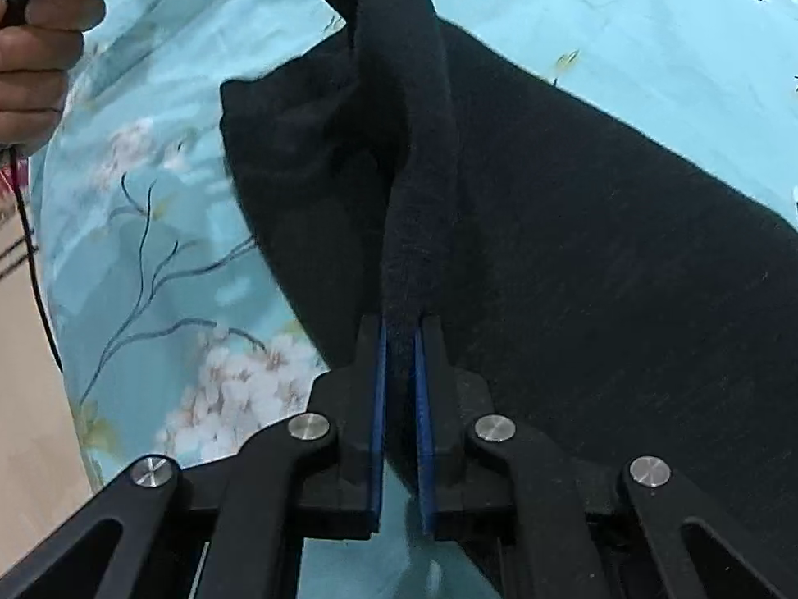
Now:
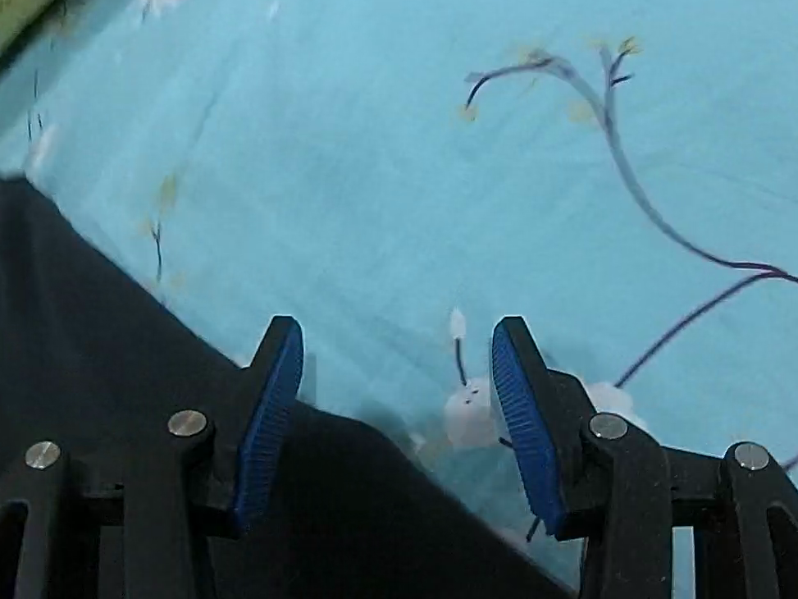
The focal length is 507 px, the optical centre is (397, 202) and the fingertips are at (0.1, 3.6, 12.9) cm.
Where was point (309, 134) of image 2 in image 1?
[701, 69]
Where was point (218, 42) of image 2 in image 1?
out of view
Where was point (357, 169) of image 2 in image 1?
[737, 99]
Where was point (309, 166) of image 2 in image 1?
[702, 86]
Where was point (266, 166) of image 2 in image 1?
[664, 76]
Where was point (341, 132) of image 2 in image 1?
[723, 76]
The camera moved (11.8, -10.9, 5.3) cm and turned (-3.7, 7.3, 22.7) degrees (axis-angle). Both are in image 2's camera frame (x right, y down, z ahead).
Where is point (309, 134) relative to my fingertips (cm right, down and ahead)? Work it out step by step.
Match in image 1: (701, 69)
Lens distortion: too large to triangulate
Depth ~ 18.2 cm
Right of the camera = (x - centre x) * depth / focal length = (309 - 397) * 18.2 / 507 = -3.2 cm
Down from the camera = (y - centre y) * depth / focal length = (134 - 202) * 18.2 / 507 = -2.4 cm
From the fingertips = (right, down, depth) - fingertips = (-3.2, -2.4, 18.2) - (0.1, 3.6, 12.9) = (-3.3, -6.0, 5.3) cm
If I closed now, would that point be between the fingertips? no
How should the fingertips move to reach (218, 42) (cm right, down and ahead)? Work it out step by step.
Match in image 1: out of view, so can't triangulate
Depth ~ 23.1 cm
Right of the camera ~ -8.9 cm
Down from the camera ~ -7.9 cm
From the fingertips = (right, down, depth) - fingertips = (-8.9, -7.9, 23.1) - (0.1, 3.6, 12.9) = (-9.0, -11.5, 10.2) cm
If I closed now, would that point be between the fingertips? no
